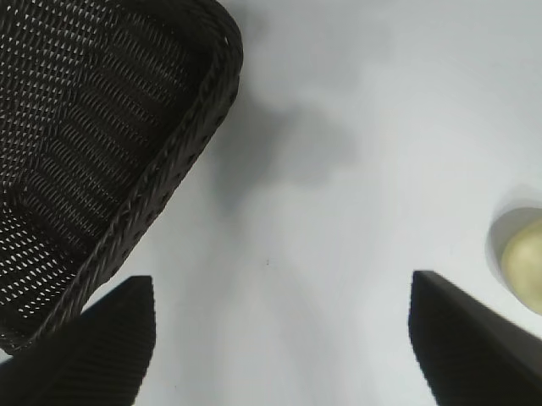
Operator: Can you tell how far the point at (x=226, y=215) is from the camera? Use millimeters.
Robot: Somewhere near 363mm.
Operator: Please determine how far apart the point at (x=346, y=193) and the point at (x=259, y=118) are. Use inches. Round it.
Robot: The distance is about 4in.
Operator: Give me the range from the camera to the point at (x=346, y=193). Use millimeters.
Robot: About 337mm from the camera.
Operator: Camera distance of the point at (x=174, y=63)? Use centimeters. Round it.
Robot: Estimated at 36cm.
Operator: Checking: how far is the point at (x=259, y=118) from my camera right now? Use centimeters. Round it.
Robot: The depth is 36cm.
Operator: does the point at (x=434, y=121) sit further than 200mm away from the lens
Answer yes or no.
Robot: Yes
